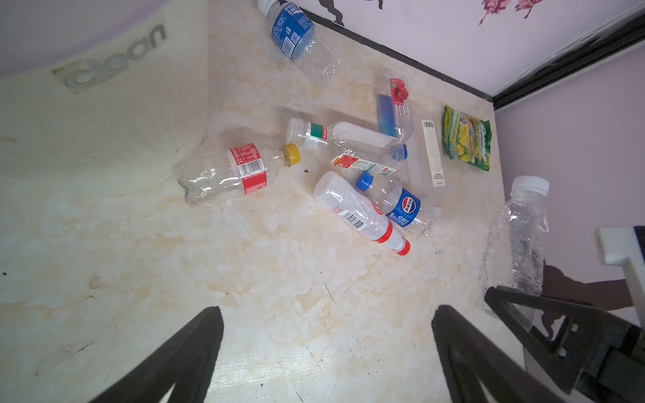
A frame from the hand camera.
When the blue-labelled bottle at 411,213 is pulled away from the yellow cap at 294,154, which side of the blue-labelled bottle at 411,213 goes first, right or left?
Right
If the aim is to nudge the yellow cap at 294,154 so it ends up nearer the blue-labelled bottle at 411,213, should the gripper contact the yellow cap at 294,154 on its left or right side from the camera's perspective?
Left
